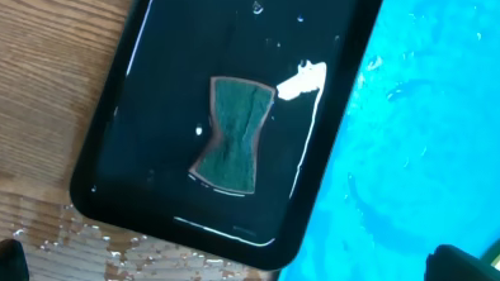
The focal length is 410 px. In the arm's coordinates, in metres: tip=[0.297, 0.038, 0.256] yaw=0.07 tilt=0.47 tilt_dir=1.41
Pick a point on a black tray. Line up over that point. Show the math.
Black tray: at (216, 228)
Where the gripper would land: (189, 155)
Gap right in the image ≈ 0.024 m
Gap up in the image ≈ -0.064 m
Image right, in the arm's axes = (cos(yaw), sin(yaw)) = (cos(0.07), sin(0.07)) = (0.998, 0.070)
Image up, in the arm's axes = (-sin(yaw), cos(yaw)) = (-0.070, 0.998)
Move = gap right × image right + gap up × image up = 0.024 × (0.998, 0.070) + (-0.064) × (-0.070, 0.998) = (0.028, -0.062) m
Target = tip + move = (0.297, 0.038) + (0.028, -0.062) = (0.325, -0.024) m
Distance to move = √(0.028² + (-0.062)²) = 0.068 m
Lined up before moving (within 0.02 m)? 0.068 ≥ 0.02, so no
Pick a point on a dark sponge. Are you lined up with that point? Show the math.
Dark sponge: at (232, 133)
Where the gripper would land: (189, 155)
Gap right in the image ≈ 0.033 m
Gap up in the image ≈ 0.020 m
Image right, in the arm's axes = (cos(yaw), sin(yaw)) = (cos(0.07), sin(0.07)) = (0.998, 0.070)
Image up, in the arm's axes = (-sin(yaw), cos(yaw)) = (-0.070, 0.998)
Move = gap right × image right + gap up × image up = 0.033 × (0.998, 0.070) + 0.020 × (-0.070, 0.998) = (0.032, 0.022) m
Target = tip + move = (0.297, 0.038) + (0.032, 0.022) = (0.329, 0.060) m
Distance to move = √(0.032² + 0.022²) = 0.039 m
Lined up (within 0.02 m)? 0.039 ≥ 0.02, so no
